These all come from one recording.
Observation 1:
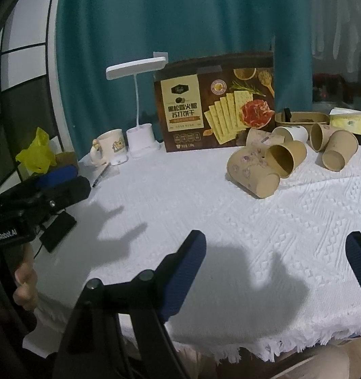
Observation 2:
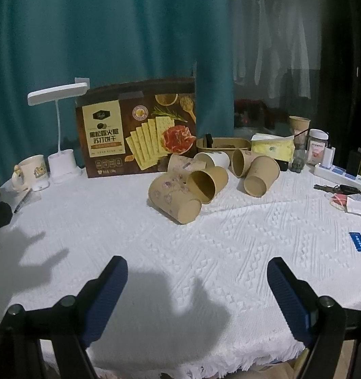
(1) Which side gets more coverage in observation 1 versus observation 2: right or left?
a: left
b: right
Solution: a
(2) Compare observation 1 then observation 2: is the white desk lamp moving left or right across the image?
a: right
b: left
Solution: b
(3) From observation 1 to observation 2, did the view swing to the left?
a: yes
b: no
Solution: b
